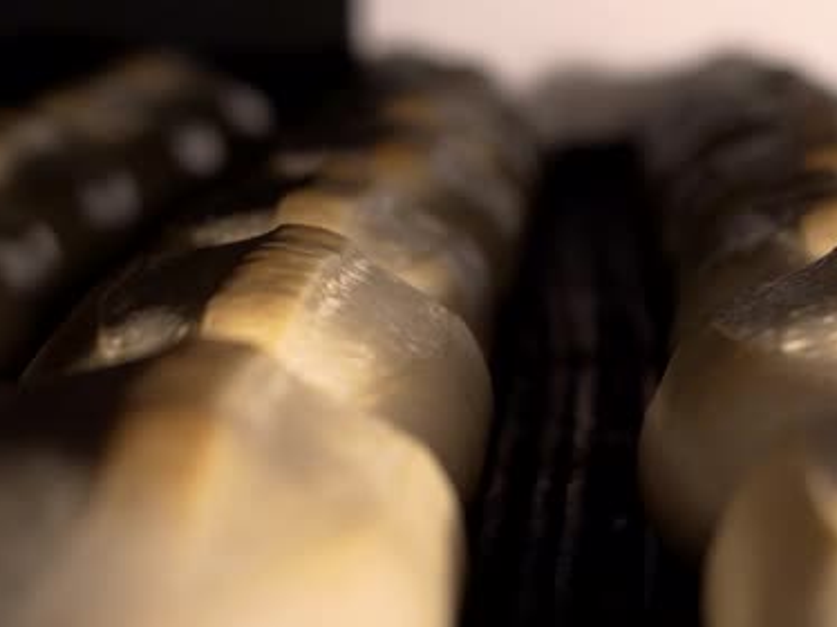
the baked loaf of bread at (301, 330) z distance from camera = 60.6 cm
